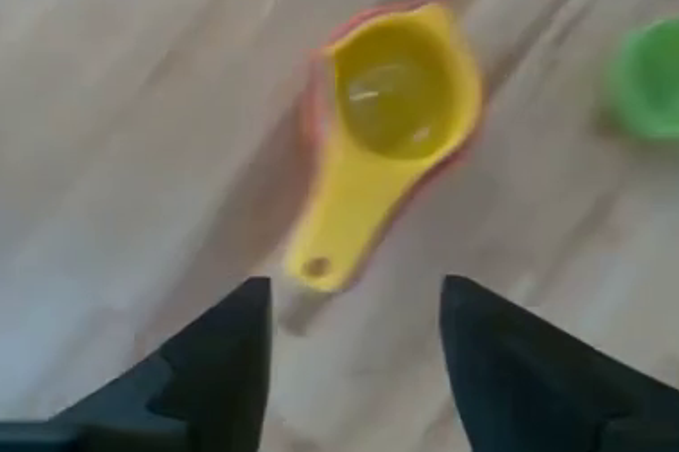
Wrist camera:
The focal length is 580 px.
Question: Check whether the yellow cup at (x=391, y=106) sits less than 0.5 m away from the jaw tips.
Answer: yes

